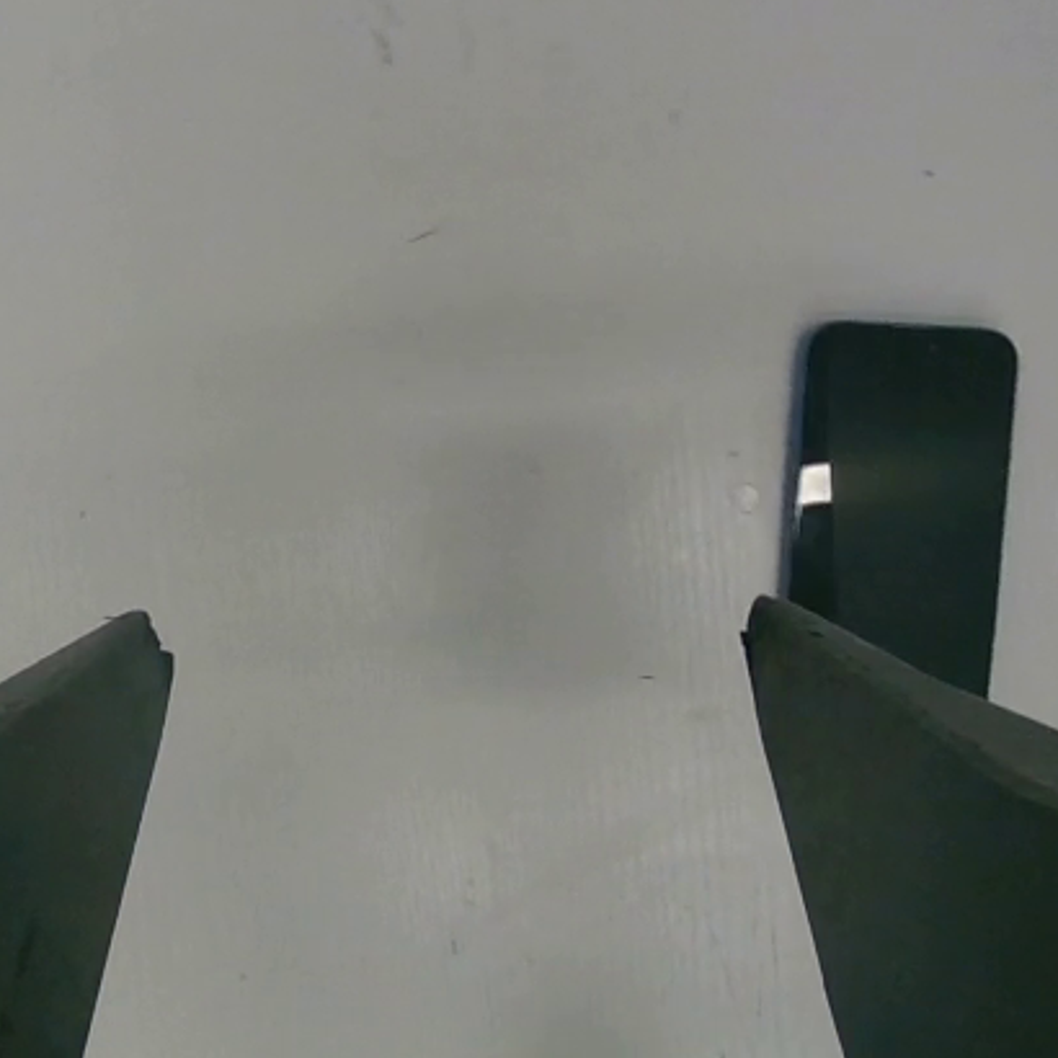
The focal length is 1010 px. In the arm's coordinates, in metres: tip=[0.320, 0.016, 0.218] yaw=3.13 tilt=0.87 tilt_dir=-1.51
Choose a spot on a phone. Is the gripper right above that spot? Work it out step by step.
Phone: at (901, 463)
Spot straight below the gripper: (510, 546)
Error right in the picture ≈ 0.132 m
Error up in the picture ≈ 0.030 m
Picture right, in the arm's axes = (cos(yaw), sin(yaw)) = (cos(3.13), sin(3.13)) = (-1.000, 0.012)
Picture up, in the arm's axes = (-sin(yaw), cos(yaw)) = (-0.012, -1.000)
Move = error right × picture right + error up × picture up = 0.132 × (-1.000, 0.012) + 0.030 × (-0.012, -1.000) = (-0.132, -0.028) m
Target = tip + move = (0.320, 0.016) + (-0.132, -0.028) = (0.188, -0.012) m
Distance to move = √((-0.132)² + (-0.028)²) = 0.135 m
Lined up (within 0.02 m)? 0.135 ≥ 0.02, so no
